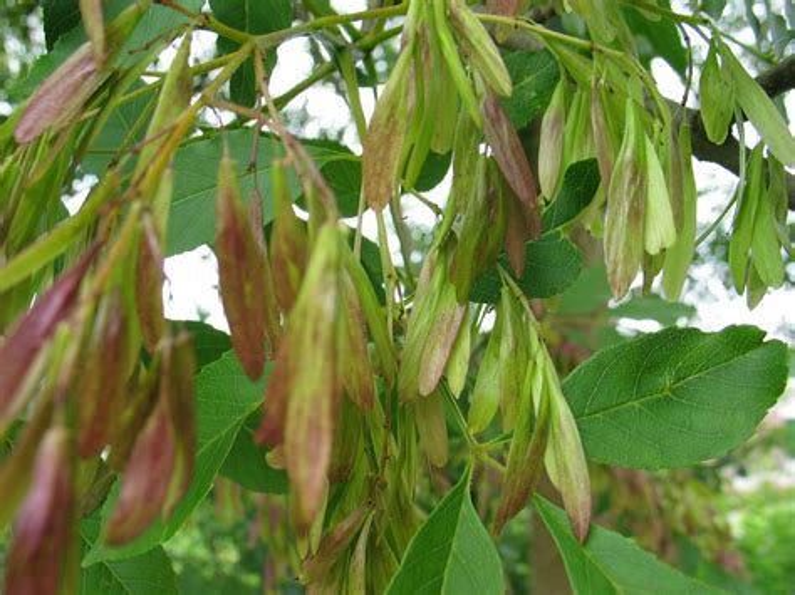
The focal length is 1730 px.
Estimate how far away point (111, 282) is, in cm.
24.5
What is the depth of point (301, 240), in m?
0.271
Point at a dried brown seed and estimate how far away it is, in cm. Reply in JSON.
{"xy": [240, 274], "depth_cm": 26.3}
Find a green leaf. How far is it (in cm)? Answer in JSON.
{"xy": [675, 396], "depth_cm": 35.3}
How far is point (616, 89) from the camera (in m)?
0.362
